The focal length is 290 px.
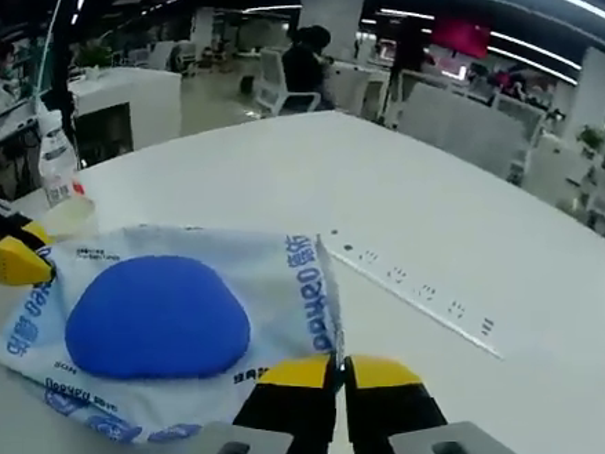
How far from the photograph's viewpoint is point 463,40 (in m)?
2.236

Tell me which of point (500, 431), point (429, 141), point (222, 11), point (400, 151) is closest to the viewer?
point (500, 431)

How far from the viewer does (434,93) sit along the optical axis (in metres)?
0.940

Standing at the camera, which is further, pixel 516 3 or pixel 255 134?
pixel 516 3

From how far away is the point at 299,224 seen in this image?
1.336 ft

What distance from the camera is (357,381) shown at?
8.3 cm

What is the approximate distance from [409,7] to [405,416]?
529.4 cm

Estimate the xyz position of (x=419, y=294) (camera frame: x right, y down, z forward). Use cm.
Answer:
(13.5, 8.0, 31.5)

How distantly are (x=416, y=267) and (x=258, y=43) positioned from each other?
17.675ft

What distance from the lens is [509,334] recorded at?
26.4cm

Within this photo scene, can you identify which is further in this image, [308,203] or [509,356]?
[308,203]

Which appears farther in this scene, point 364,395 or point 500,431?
point 500,431

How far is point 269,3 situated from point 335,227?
538.3 centimetres

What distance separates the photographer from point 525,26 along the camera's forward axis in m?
2.871

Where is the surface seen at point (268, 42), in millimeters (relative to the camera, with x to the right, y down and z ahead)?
(-698, -3256, 4428)

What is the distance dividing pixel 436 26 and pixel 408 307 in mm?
3304

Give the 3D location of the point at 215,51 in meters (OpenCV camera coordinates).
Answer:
(-1.714, -3.237, 4.601)

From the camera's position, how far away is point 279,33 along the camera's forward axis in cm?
430.5

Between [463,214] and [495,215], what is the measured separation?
0.091 metres

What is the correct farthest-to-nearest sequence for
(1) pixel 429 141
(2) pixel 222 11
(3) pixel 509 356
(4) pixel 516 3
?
(2) pixel 222 11 → (4) pixel 516 3 → (1) pixel 429 141 → (3) pixel 509 356

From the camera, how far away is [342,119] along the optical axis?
35.75 inches

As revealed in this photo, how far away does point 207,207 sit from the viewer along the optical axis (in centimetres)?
41.9

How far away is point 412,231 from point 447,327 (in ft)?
0.576
